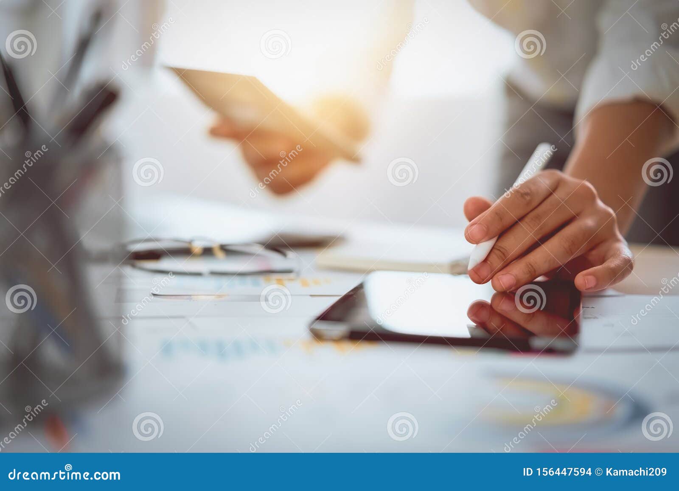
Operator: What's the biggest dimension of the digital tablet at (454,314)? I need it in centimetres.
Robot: Based on the photo, the length of the digital tablet at (454,314) is estimated at 16.7 cm.
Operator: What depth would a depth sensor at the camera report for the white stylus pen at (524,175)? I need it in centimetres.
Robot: The depth of the white stylus pen at (524,175) is 49.0 cm.
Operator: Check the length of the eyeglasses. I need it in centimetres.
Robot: End to end, the eyeglasses spans about 14.5 cm.
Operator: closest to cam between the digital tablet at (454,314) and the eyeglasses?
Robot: Looking at the digital tablet at (454,314) and the eyeglasses, the camera sits closer to the digital tablet.
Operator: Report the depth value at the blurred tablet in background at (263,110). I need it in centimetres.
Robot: From the viewpoint of this photo, the blurred tablet in background at (263,110) is 56.2 cm away.
